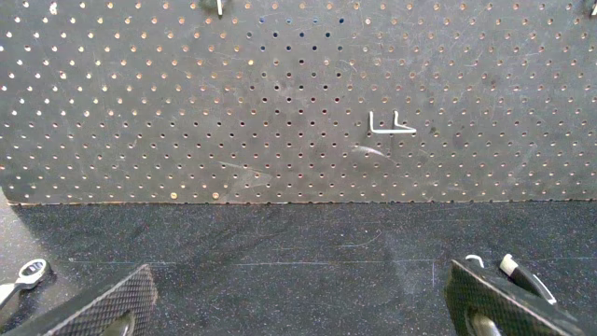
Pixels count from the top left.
Tell me how much farther the gripper must advance to line up with the wrench. Roughly is fine. Reply in plain English.
Something like 5 inches.
The perforated board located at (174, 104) — how far ahead of the fingertips along the approach axis? Roughly is fine. Reply in plain English.
Still 9 inches.
Along the gripper's pointing direction, how far is the fingertip plane from the metal hook located at (407, 130)? Roughly is fine. Reply in plain English.
The metal hook located at (407, 130) is 10 inches ahead.
Relative to the gripper, how far over to the left or right is the wrench? Roughly is fine. Reply in plain English.
Approximately 10 inches left.
does the tool need to go right to center on the perforated board
Reply YES or NO.
NO
